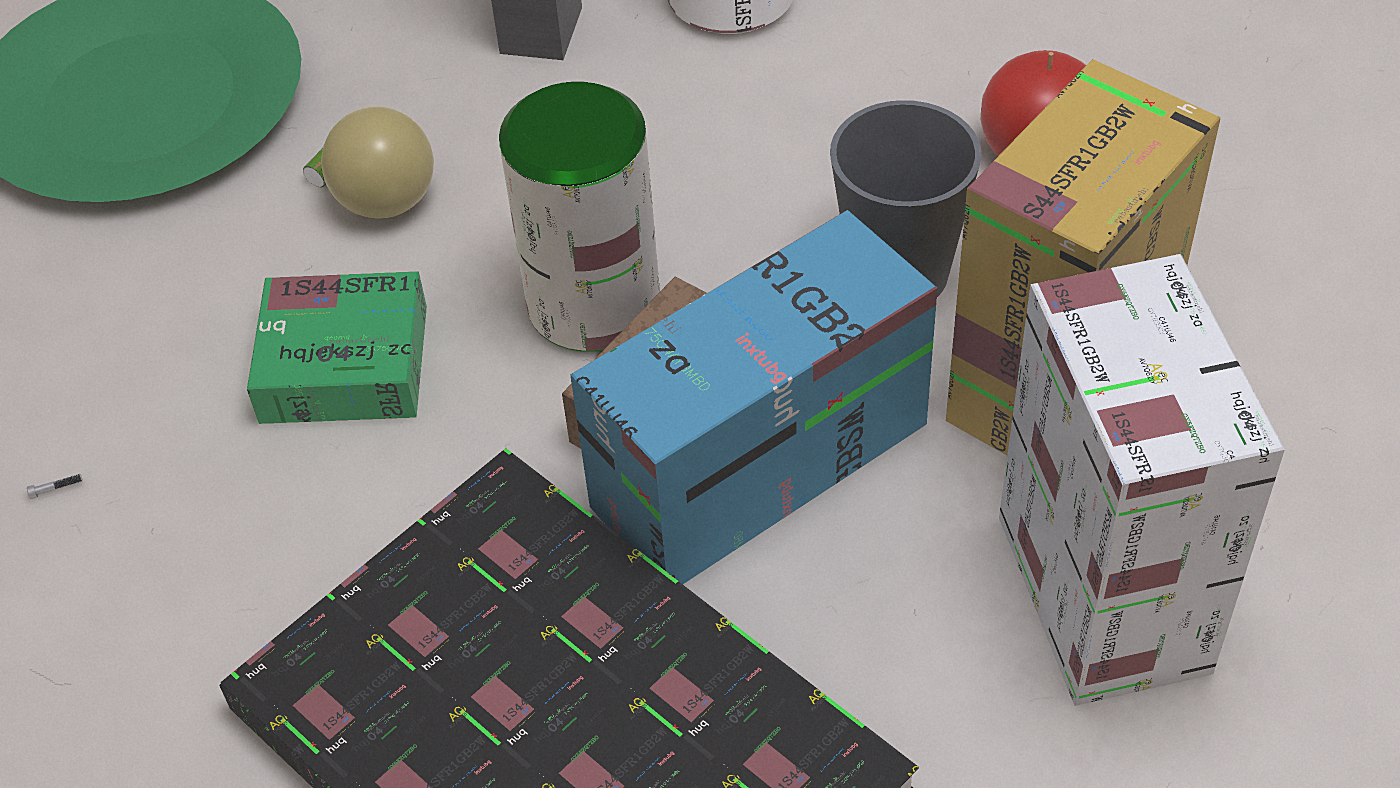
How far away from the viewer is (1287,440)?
0.895m

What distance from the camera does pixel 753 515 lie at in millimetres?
859

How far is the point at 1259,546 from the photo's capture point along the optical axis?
2.819ft

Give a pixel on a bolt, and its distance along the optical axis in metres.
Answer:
(52, 485), 0.903 metres

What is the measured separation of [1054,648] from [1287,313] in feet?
0.758

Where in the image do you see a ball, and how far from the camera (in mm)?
(377, 162), 966 mm

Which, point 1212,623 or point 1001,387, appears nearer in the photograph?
point 1212,623

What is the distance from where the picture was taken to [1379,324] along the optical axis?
936 mm

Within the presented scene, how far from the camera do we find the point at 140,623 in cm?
85.9

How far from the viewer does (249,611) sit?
2.822ft

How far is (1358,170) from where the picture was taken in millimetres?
1001

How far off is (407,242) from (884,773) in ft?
1.278

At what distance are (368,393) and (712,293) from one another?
18.1 centimetres

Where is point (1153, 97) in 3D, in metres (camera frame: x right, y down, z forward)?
(0.191, -0.125, 0.818)

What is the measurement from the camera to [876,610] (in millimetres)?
847

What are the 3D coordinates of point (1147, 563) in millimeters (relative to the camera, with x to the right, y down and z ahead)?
(169, 64, 737)

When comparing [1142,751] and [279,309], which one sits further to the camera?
[279,309]

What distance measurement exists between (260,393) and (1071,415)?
0.387 meters

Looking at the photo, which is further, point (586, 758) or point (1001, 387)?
point (1001, 387)
